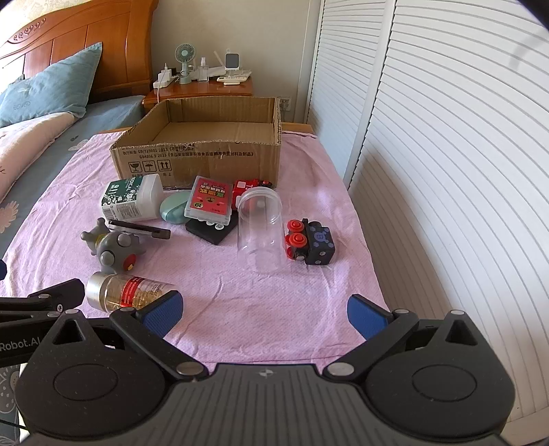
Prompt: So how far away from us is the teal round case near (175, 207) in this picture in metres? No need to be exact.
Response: 0.31 meters

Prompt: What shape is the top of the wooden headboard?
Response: The top of the headboard is curved.

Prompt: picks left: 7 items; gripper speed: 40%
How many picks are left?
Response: 7 items left

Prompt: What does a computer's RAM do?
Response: RAM temporarily holds the data and programs a computer is using.

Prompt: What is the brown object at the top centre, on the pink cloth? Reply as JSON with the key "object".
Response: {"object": "cardboard box"}

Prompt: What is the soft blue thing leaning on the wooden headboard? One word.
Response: Pillow

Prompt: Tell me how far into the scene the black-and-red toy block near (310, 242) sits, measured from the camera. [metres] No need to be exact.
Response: 0.27 meters

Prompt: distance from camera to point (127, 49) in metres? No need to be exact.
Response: 0.82 meters

